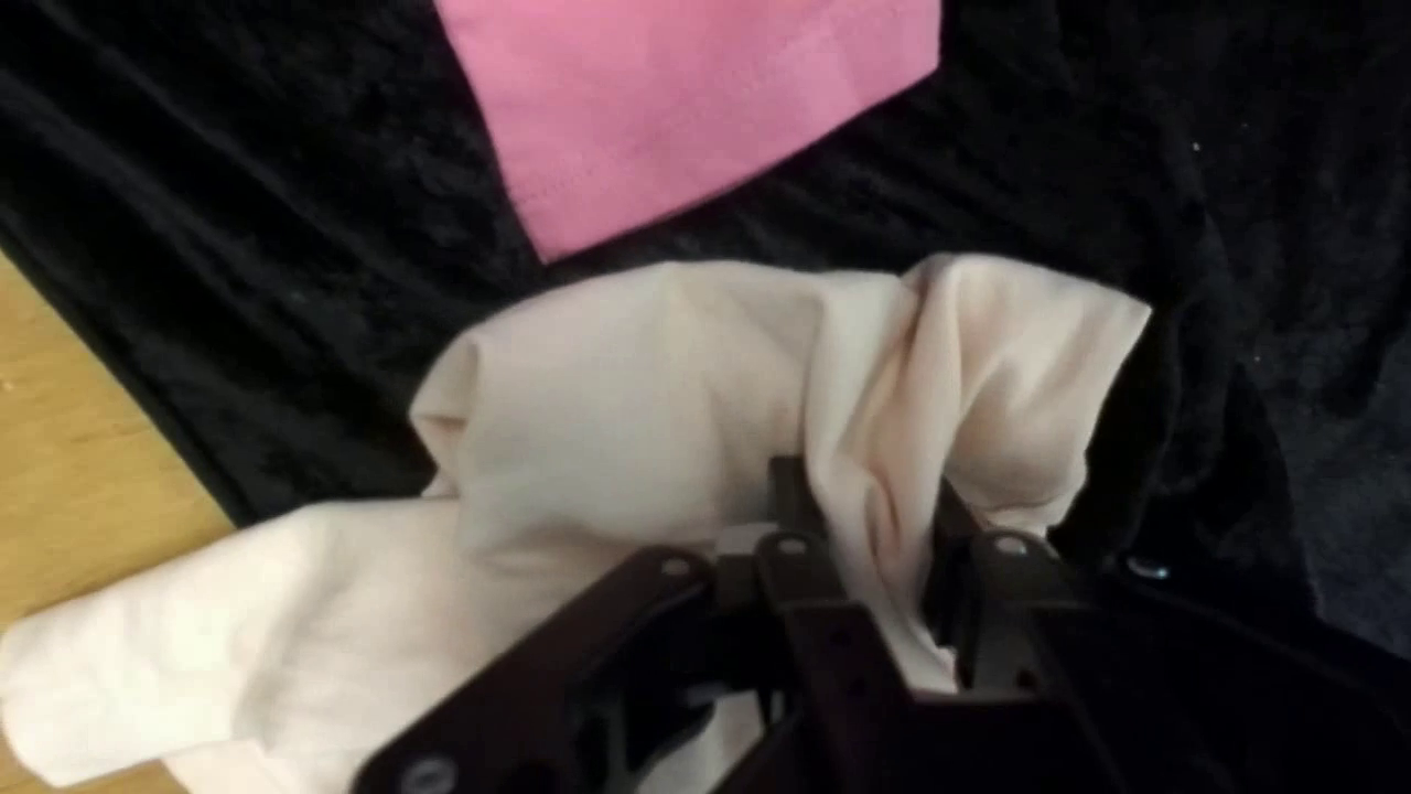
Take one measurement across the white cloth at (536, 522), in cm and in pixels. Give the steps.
Real size ≈ 21.4 cm
Endpoints: (78, 599), (1092, 429)
Size in pixels = sqrt((1092 - 78)^2 + (599 - 429)^2) = 1028 px
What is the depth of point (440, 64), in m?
0.156
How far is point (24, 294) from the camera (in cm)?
16.5
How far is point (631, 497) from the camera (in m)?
0.154
